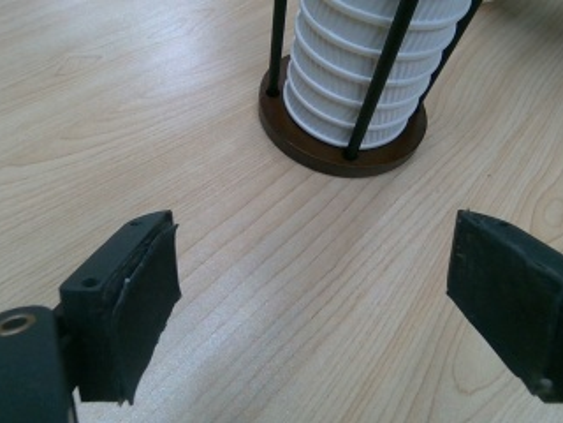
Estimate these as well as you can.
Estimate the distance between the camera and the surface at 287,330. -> 168 mm
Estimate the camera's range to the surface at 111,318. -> 64 mm
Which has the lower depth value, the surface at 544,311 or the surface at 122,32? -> the surface at 544,311
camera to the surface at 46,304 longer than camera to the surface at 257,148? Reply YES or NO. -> NO
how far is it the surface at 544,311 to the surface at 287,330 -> 115 mm
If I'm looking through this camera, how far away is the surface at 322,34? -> 172 mm
